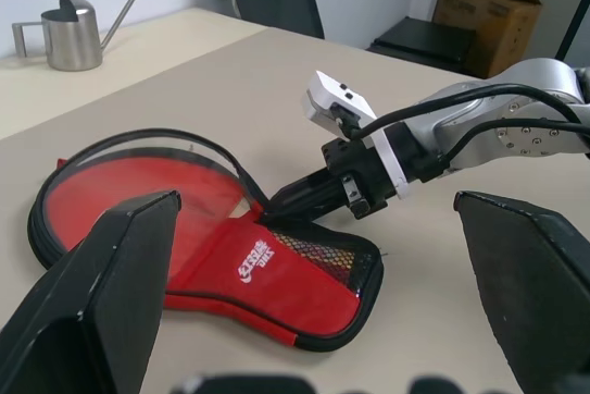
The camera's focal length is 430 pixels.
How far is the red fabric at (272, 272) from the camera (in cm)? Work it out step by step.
Physical size ≈ 11.3 cm
Endpoints: (201, 250), (357, 299)
Size in the image = √((357 - 201)² + (299 - 250)²) = 164 px
Depth = focal length · physical size / size in the image = 430 · 11.3 / 164 = 29.6 cm
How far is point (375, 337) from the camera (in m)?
0.281
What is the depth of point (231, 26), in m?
0.831
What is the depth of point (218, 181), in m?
0.388
